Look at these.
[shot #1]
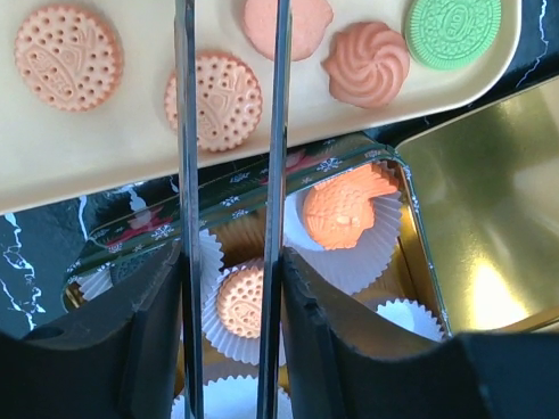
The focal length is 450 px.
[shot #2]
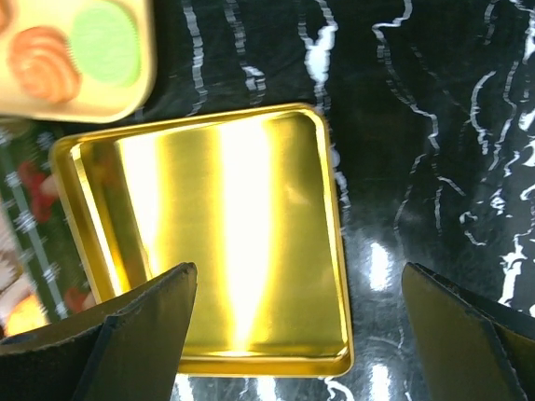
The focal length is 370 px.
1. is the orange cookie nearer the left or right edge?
left
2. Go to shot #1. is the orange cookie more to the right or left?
left
